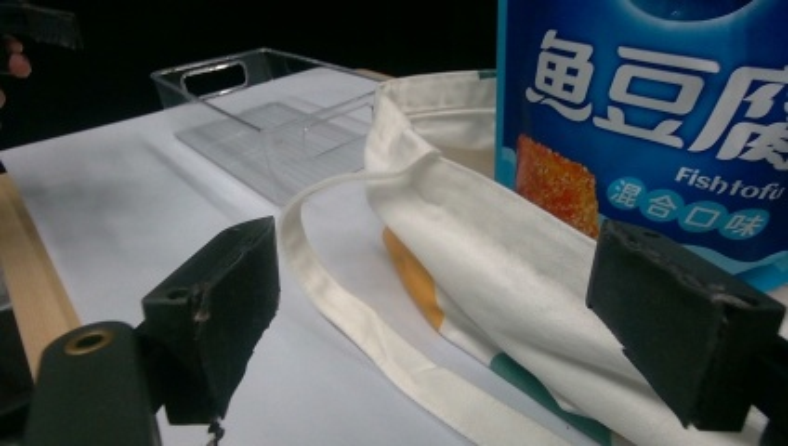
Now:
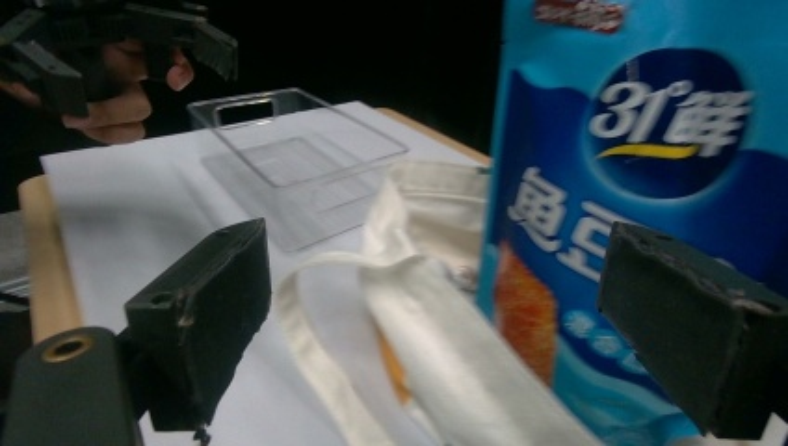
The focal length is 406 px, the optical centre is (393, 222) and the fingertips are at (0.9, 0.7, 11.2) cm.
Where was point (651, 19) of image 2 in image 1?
out of view
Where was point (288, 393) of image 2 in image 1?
[311, 336]
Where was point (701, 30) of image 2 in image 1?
out of view
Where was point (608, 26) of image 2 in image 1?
out of view
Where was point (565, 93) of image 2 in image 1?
out of view
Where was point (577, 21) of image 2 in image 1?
out of view
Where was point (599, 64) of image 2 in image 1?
out of view
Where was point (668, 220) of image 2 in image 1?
[721, 42]
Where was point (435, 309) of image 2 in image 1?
[463, 207]
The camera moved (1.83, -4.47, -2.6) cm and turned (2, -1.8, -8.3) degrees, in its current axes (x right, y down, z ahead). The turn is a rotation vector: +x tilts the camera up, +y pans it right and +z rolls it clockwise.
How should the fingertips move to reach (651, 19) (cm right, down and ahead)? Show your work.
Match in image 1: out of view, so can't triangulate
Depth: about 16.6 cm
Right of the camera: about 10.7 cm
Down from the camera: about -8.4 cm
Offset = (right, down, depth) - fingertips = (10.7, -8.4, 16.6) - (0.9, 0.7, 11.2) = (9.8, -9.1, 5.4) cm
Would the fingertips close on that exact spot? no
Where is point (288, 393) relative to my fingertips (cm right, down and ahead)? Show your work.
Match in image 1: (311, 336)
Lens distortion: small
Corrected for the turn = (311, 336) rotated by (-2, 1.8, 8.3) degrees = (307, 338)
Disparity in y = 338 - 393 = -55 px
Pixels from centre = 338 - 222 = 116 px
Depth = (focal length * move down - pixels from centre * move ahead) / disparity = (406 * (-4.47) - 116 * (-2.6)) / (-55) = (-1814.82 - (-301.6)) / (-55) = -1513.22 / (-55) = 27.5 cm
Right of the camera = (x - centre x) * depth / focal length = (288 - 393) * 27.5 / 406 = -7.1 cm
Down from the camera = (y - centre y) * depth / focal length = (393 - 222) * 27.5 / 406 = 11.6 cm
Offset = (right, down, depth) - fingertips = (-7.1, 11.6, 27.5) - (0.9, 0.7, 11.2) = (-8.0, 10.9, 16.3) cm
Would the fingertips close on that exact spot? no
